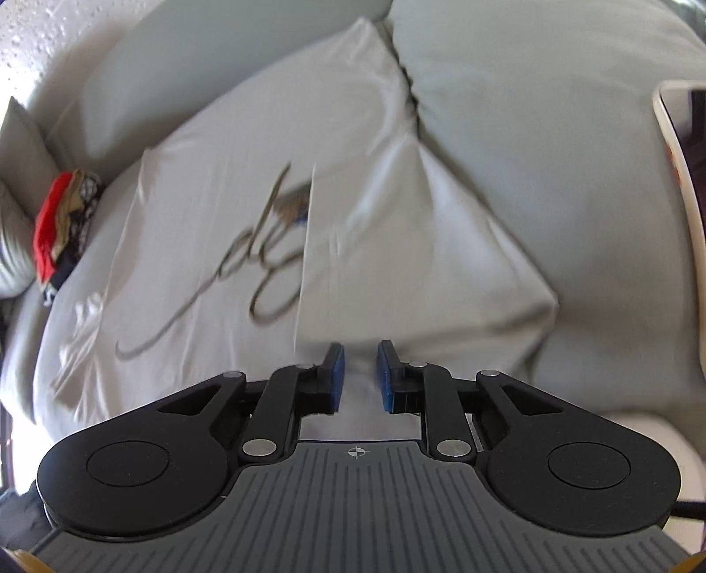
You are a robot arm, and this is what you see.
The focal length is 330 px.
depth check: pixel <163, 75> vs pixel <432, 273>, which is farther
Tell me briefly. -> Pixel <163, 75>, by depth.
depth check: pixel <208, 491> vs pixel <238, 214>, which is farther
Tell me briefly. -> Pixel <238, 214>, by depth.
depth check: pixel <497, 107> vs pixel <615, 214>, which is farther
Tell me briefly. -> Pixel <497, 107>, by depth.
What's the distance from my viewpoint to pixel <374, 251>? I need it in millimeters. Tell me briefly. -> About 194 mm.
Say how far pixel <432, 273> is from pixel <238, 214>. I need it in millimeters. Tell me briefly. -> It comes to 188 mm.
